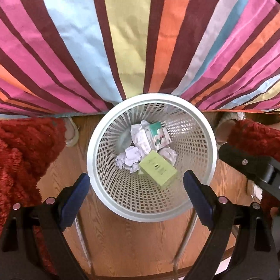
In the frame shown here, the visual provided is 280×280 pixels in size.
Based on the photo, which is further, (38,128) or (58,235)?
(38,128)

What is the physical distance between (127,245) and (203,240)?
41.3 centimetres

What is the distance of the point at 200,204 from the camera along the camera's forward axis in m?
0.077

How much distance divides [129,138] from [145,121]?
0.245 ft

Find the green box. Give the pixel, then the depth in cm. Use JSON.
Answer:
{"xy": [157, 170], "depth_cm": 31.6}

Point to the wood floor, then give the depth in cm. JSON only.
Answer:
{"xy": [130, 241], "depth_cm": 47.6}

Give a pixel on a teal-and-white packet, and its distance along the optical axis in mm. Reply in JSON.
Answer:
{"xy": [156, 137], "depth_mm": 350}

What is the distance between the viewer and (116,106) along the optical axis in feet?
0.688

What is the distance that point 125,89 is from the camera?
0.580ft

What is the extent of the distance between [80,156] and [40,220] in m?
0.429

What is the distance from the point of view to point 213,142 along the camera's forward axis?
235 millimetres

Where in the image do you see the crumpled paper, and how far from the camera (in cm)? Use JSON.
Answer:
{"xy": [130, 158], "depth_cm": 33.9}

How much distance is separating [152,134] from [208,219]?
0.952 feet

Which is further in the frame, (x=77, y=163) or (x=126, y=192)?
(x=77, y=163)

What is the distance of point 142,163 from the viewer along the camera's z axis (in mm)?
334

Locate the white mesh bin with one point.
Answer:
[101, 189]

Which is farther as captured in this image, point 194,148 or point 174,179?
point 174,179

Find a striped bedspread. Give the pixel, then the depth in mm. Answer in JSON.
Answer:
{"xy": [132, 49], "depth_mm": 98}

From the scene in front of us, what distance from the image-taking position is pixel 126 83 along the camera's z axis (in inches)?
6.22

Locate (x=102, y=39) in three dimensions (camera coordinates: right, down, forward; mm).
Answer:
(-29, -81, 80)

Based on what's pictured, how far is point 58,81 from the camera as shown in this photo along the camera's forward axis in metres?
0.124

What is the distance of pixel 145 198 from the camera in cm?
30.0

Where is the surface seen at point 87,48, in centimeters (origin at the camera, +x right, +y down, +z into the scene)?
(-4.4, -7.7, 8.6)
